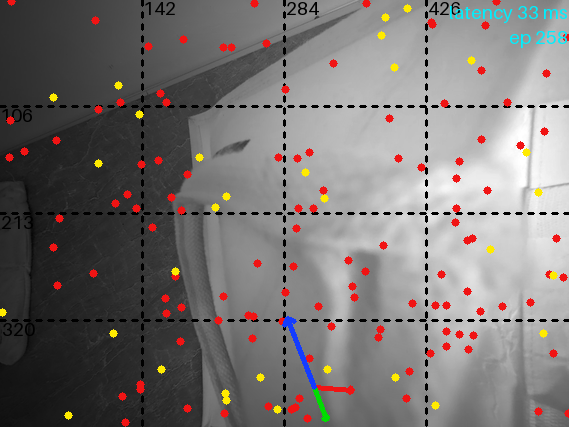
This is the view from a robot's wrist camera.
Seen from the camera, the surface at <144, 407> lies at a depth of 309mm.
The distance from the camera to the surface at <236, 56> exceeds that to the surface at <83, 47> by 85mm.
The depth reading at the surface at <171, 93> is 402mm.
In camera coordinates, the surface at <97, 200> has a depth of 367mm.
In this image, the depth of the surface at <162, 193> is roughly 366mm.
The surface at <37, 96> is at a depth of 358mm.
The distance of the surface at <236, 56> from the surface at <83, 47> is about 218mm.
